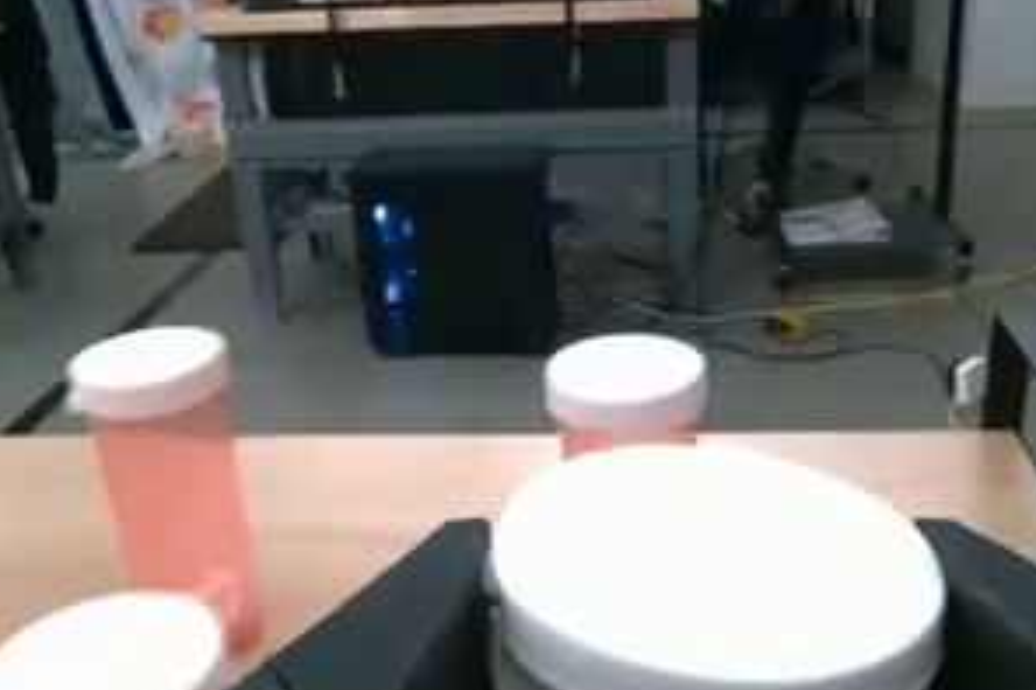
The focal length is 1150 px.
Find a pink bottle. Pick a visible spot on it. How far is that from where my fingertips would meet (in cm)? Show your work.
Where the fingertips would meet: pixel (715, 563), depth ≈ 10.9 cm
Pink bottle: pixel (148, 380), depth ≈ 20.2 cm
Ahead = object depth − fingertip depth = 20.2 − 10.9 = 9.3 cm
Right of the fingertips ≈ -9.1 cm
Down from the fingertips ≈ -1.6 cm
Total distance = √(ahead² + right² + down²) = √(9.3² + (-9.1)² + (-1.6)²) = 13.1 cm
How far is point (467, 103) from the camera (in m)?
3.041
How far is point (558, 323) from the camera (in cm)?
272.7
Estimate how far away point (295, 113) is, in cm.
310.9
